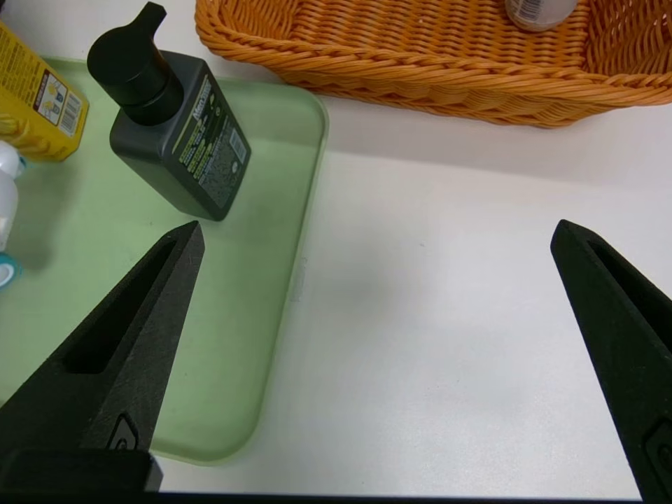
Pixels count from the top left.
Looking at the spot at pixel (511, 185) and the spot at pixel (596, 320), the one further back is the spot at pixel (511, 185).
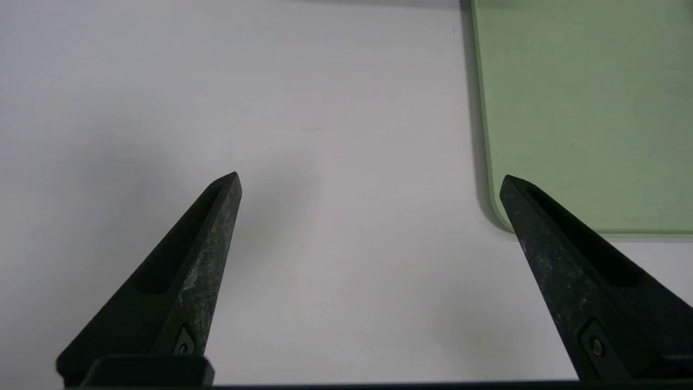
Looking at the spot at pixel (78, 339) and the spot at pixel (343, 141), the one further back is the spot at pixel (343, 141).
